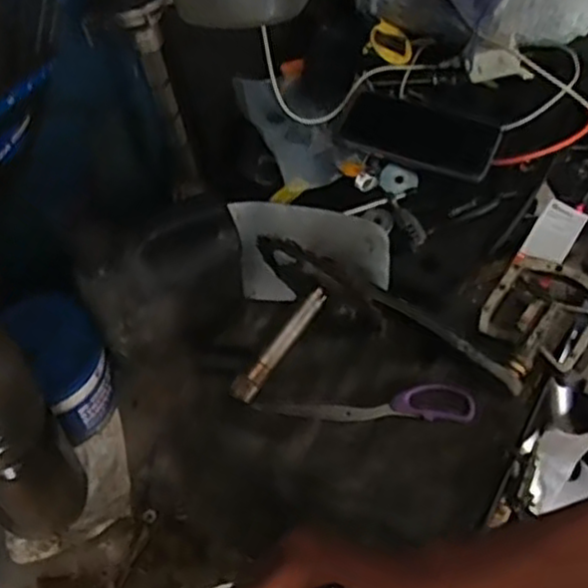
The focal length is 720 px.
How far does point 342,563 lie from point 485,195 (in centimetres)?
39.4

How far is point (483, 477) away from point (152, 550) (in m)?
0.279

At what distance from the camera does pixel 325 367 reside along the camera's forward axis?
2.208ft

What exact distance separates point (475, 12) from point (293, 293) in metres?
0.352

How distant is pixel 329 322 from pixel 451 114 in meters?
0.260

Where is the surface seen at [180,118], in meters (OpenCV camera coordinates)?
(-0.100, -0.155, 0.629)

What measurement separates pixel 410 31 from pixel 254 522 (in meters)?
0.559

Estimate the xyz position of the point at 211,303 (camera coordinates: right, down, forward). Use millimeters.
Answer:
(-71, 8, 614)

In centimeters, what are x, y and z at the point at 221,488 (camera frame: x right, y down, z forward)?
(-6.1, 16.3, 59.7)

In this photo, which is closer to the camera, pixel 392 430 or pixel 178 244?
pixel 178 244

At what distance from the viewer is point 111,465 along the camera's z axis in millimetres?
617

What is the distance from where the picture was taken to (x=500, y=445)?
606 mm

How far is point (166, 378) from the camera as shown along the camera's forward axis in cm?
65.4

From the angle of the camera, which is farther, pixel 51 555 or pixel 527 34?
pixel 527 34

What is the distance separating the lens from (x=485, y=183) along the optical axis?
0.691 metres

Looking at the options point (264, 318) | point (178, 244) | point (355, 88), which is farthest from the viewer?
point (355, 88)

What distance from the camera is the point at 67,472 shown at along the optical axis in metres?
0.554

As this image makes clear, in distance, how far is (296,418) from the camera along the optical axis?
637mm

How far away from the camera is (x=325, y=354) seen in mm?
672

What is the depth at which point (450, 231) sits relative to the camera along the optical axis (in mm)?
670

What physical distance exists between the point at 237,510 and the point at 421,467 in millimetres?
157

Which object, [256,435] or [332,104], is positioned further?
[332,104]

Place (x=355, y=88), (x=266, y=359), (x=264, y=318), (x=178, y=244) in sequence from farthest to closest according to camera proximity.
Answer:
1. (x=355, y=88)
2. (x=264, y=318)
3. (x=266, y=359)
4. (x=178, y=244)
